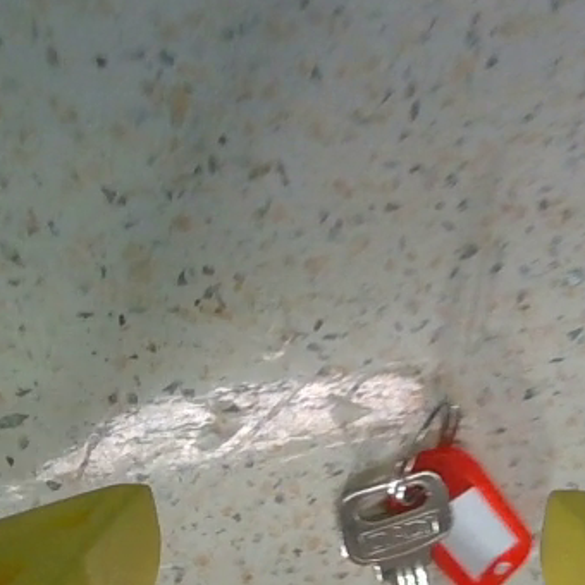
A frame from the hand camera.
Query: Taking x as the pixel column, increasing rightward, which object would argmax over x return: the red tag at column 486, row 546 or the silver key at column 386, row 541?
1) the red tag 2) the silver key
Result: 1) the red tag
Query: Seen from behind a backlit sign showing this photo, does the red tag at column 486, row 546 appear to the left or right of the silver key at column 386, row 541?
1) right 2) left
Result: 2) left
